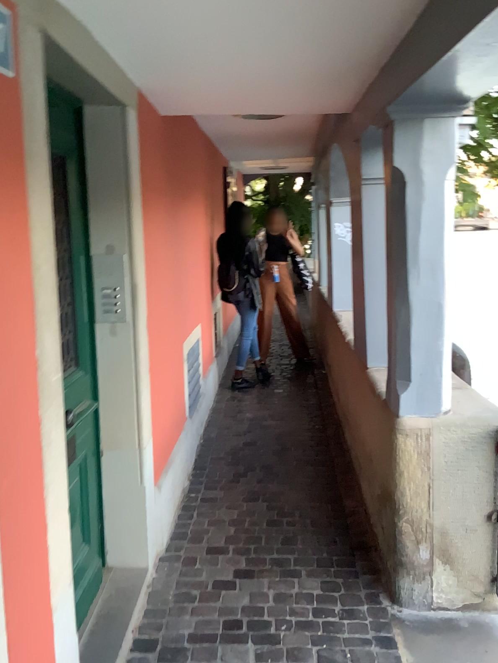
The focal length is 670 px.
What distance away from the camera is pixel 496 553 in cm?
254

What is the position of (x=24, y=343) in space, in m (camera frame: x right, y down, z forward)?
(-0.48, 0.02, 1.45)

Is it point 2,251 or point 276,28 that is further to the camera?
point 276,28

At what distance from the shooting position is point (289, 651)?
94.2 inches

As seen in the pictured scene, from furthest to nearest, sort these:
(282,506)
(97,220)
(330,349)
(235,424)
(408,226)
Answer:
1. (235,424)
2. (330,349)
3. (282,506)
4. (97,220)
5. (408,226)

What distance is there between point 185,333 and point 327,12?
2467mm

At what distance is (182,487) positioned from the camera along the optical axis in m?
3.79

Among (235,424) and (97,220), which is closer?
(97,220)

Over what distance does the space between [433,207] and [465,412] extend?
0.77 metres

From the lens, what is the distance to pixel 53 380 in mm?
1648

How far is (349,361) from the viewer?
3.90 metres

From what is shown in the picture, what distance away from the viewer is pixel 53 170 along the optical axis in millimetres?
2355

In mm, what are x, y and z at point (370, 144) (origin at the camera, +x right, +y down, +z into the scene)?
(551, -843, 2989)

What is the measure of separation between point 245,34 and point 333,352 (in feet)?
7.86

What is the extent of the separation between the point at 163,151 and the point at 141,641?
2.34 metres

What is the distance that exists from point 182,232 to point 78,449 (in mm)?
1642

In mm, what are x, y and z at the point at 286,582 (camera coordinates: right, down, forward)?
(155, 1043, 2830)

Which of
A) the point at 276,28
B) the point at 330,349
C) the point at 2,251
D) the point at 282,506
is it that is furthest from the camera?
the point at 330,349

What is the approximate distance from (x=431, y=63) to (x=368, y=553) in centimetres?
216

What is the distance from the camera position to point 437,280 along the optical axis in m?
2.48

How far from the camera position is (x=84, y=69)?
2045 millimetres

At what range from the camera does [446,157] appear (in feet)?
7.87

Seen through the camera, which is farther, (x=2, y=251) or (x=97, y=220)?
(x=97, y=220)
